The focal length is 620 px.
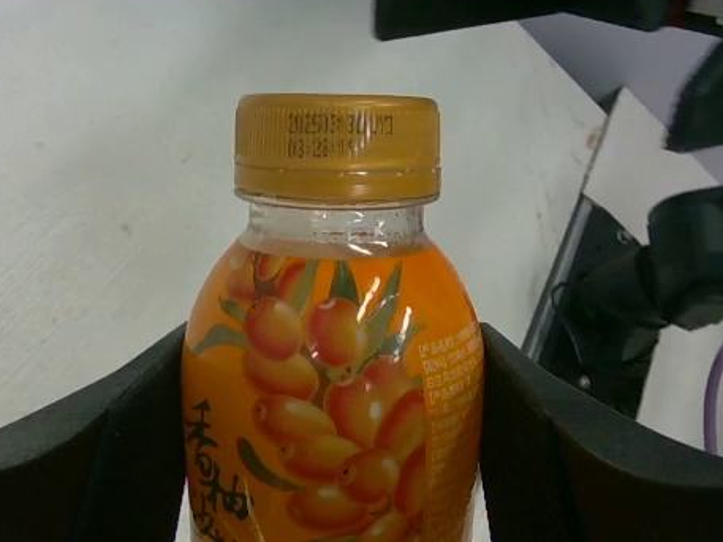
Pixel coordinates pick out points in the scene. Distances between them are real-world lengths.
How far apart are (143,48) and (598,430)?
39.1cm

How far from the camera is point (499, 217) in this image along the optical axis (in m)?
0.512

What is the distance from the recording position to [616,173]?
62.0 centimetres

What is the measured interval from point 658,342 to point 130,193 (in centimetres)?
45.7

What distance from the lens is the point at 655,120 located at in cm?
69.8

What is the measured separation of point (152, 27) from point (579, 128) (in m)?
0.423

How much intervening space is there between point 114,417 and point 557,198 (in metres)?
0.527

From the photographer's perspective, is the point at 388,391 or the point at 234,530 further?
the point at 388,391

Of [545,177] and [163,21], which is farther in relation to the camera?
[545,177]

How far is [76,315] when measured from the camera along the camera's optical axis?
0.317 m

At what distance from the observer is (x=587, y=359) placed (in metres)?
0.491

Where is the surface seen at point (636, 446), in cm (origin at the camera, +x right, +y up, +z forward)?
(3.5, -2.2, 7.7)

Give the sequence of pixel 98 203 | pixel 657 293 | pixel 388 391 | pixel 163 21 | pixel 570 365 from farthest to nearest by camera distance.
pixel 570 365, pixel 657 293, pixel 163 21, pixel 98 203, pixel 388 391

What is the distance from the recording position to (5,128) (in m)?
0.331

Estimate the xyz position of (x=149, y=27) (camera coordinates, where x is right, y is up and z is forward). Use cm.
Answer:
(-13.9, 16.0, 40.1)

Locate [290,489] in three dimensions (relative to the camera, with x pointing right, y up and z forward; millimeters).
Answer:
(-12, -37, 104)

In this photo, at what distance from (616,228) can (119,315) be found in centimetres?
44.9

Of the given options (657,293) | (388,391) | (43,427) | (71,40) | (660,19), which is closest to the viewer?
(43,427)

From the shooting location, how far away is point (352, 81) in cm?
47.9

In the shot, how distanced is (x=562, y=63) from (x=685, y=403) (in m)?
0.389

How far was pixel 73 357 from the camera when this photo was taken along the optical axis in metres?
0.310

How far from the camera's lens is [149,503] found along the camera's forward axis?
5.3 centimetres
